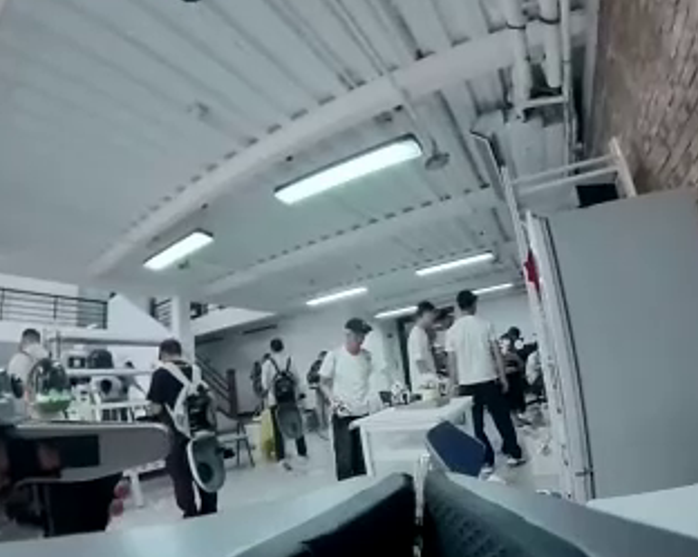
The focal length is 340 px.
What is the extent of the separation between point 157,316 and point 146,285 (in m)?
0.477

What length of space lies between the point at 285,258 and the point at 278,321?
0.846m

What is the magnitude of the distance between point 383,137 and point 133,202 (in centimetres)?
254.6

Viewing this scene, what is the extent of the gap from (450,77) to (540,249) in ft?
5.151

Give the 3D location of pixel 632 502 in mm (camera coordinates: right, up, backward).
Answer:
(551, -454, -441)

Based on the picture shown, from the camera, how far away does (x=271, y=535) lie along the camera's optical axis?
0.062 metres

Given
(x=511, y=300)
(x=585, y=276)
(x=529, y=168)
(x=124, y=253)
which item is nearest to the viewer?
(x=585, y=276)

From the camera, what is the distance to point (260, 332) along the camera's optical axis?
4556 millimetres

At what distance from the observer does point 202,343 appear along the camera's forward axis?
474.4cm

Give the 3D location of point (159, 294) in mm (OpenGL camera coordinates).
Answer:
(-2619, -189, -4506)

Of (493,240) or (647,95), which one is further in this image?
(493,240)

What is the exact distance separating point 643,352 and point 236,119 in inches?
110.02

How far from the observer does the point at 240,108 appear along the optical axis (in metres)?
2.335

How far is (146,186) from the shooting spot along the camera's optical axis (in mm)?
3035

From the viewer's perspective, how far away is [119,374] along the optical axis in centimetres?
380.4

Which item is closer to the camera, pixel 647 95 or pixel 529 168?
pixel 647 95

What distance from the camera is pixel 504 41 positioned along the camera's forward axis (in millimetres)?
1732

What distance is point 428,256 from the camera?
165.68 inches

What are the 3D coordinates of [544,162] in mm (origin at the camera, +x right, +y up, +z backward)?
(1716, 1085, -2624)

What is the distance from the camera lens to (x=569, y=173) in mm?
1665

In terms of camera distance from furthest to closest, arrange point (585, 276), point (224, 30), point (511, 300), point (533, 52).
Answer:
point (511, 300), point (224, 30), point (533, 52), point (585, 276)

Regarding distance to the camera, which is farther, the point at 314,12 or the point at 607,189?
the point at 314,12

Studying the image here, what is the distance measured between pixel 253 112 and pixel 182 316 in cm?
314.7
